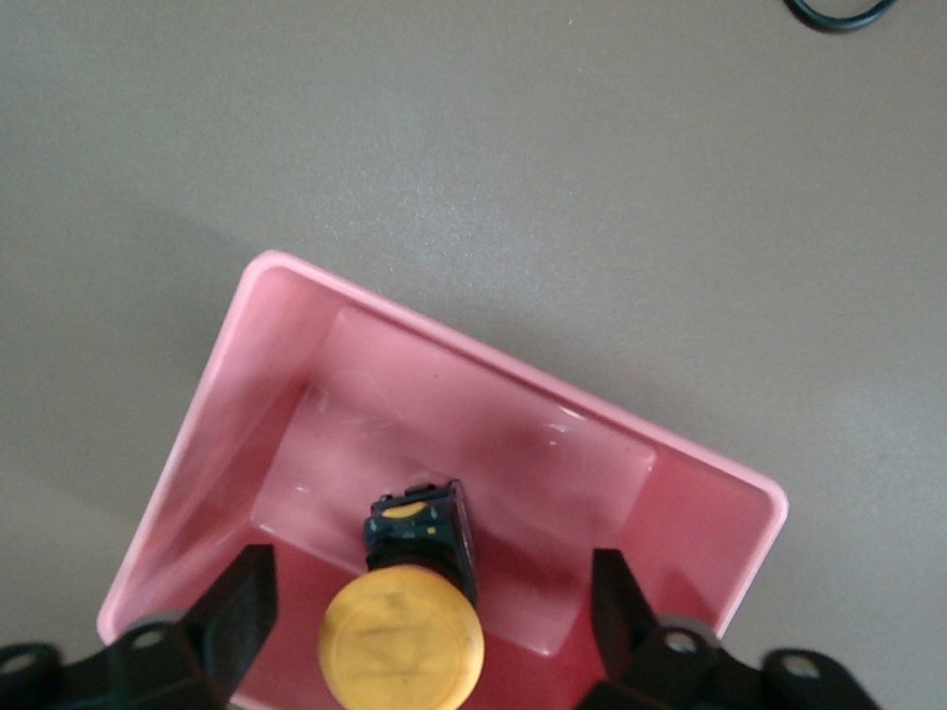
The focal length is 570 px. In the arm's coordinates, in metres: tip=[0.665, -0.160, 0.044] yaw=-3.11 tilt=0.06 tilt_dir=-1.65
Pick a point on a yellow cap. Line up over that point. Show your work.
Yellow cap: pixel (403, 635)
Going straight down, the gripper lands at: (439, 565)
Error right in the picture ≈ -0.007 m
Error up in the picture ≈ -0.002 m
Picture right, in the arm's axes = (cos(yaw), sin(yaw)) = (cos(-3.11), sin(-3.11)) = (-1.000, -0.032)
Picture up, in the arm's axes = (-sin(yaw), cos(yaw)) = (0.032, -1.000)
Move = error right · picture right + error up · picture up = -0.007 · (-1.000, -0.032) + (-0.002) · (0.032, -1.000) = (0.007, 0.002) m
New position = tip + move = (0.665, -0.160) + (0.007, 0.002) = (0.672, -0.158) m
Distance to move = √(0.007² + 0.002²) = 0.007 m
Lined up before the move (within 0.02 m)? 0.007 < 0.02, so yes
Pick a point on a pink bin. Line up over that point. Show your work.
Pink bin: pixel (336, 400)
Going straight down, the gripper lands at: (439, 565)
Error right in the picture ≈ -0.039 m
Error up in the picture ≈ 0.042 m
Picture right, in the arm's axes = (cos(yaw), sin(yaw)) = (cos(-3.11), sin(-3.11)) = (-1.000, -0.032)
Picture up, in the arm's axes = (-sin(yaw), cos(yaw)) = (0.032, -1.000)
Move = error right · picture right + error up · picture up = -0.039 · (-1.000, -0.032) + 0.042 · (0.032, -1.000) = (0.040, -0.041) m
New position = tip + move = (0.665, -0.160) + (0.040, -0.041) = (0.705, -0.201) m
Distance to move = √(0.040² + (-0.041)²) = 0.057 m
Lined up before the move (within 0.02 m)? 0.057 ≥ 0.02, so no
